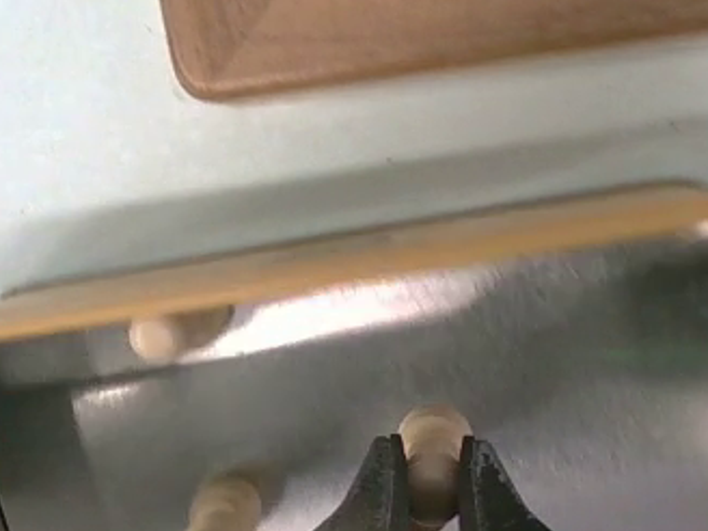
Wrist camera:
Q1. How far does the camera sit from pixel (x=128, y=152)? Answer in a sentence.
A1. The camera sees pixel (x=128, y=152) at a depth of 0.19 metres.

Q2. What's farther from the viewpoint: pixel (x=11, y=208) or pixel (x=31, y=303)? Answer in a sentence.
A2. Between pixel (x=11, y=208) and pixel (x=31, y=303), the more distant from the lens is pixel (x=11, y=208).

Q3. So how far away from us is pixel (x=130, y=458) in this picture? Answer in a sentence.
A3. The scene depth at pixel (x=130, y=458) is 0.20 metres.

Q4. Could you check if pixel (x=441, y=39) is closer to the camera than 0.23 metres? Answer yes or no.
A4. yes

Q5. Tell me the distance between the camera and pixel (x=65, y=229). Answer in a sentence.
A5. From where the picture was taken, pixel (x=65, y=229) is about 0.19 metres away.

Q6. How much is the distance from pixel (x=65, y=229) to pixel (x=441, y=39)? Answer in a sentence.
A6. The distance of pixel (x=65, y=229) from pixel (x=441, y=39) is about 0.09 metres.

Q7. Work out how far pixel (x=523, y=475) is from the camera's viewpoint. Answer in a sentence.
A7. The camera is separated from pixel (x=523, y=475) by 0.19 metres.

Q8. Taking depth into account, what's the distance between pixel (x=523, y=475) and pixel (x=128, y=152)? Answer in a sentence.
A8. Going straight from pixel (x=523, y=475) to pixel (x=128, y=152) covers 0.11 metres.

